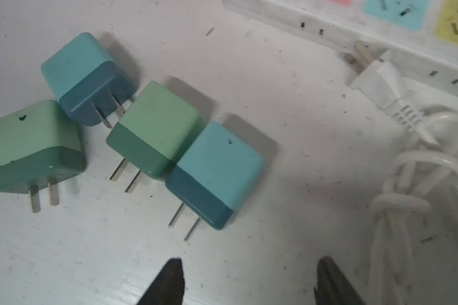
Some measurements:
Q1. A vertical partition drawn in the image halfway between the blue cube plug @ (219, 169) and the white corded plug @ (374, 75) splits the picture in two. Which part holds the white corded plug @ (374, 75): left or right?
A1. right

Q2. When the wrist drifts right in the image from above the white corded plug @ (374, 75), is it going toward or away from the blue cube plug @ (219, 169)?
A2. away from

